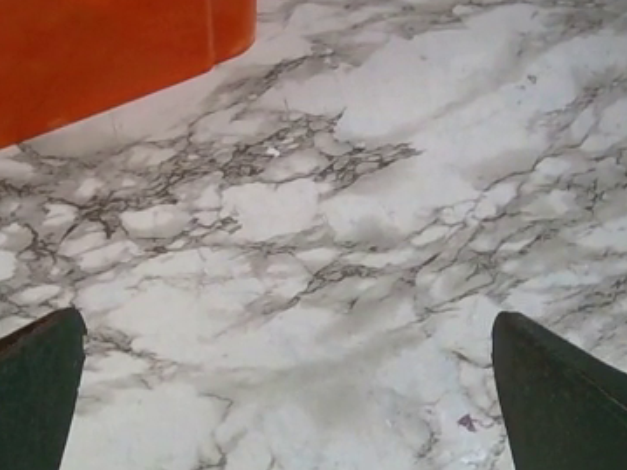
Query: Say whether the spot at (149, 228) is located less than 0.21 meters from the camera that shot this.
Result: nope
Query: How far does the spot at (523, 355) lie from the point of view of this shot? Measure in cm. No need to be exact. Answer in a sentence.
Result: The spot at (523, 355) appears at a camera distance of 13 centimeters.
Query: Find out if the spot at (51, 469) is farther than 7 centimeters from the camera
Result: yep
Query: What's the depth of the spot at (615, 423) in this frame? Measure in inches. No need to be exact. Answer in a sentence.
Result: The z-distance from the camera to the spot at (615, 423) is 3 inches.
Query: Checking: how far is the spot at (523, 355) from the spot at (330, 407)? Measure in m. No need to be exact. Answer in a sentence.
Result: The segment joining the spot at (523, 355) and the spot at (330, 407) has a length of 0.23 meters.
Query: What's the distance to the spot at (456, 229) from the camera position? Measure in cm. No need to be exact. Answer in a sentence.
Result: The spot at (456, 229) appears at a camera distance of 40 centimeters.
